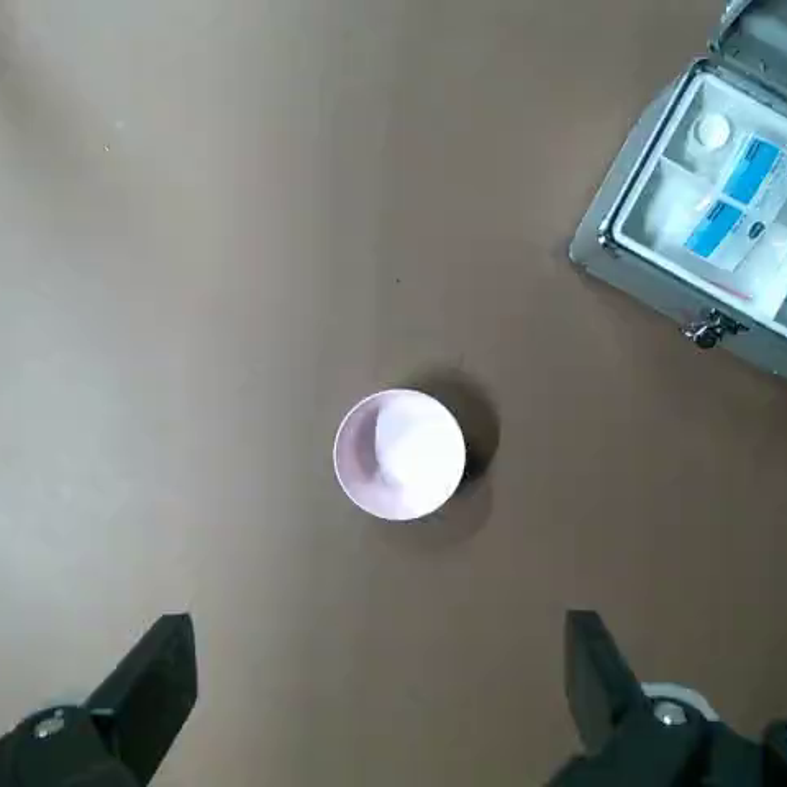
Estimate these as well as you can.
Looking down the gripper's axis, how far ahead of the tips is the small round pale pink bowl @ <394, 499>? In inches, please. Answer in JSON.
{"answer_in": 17.3}
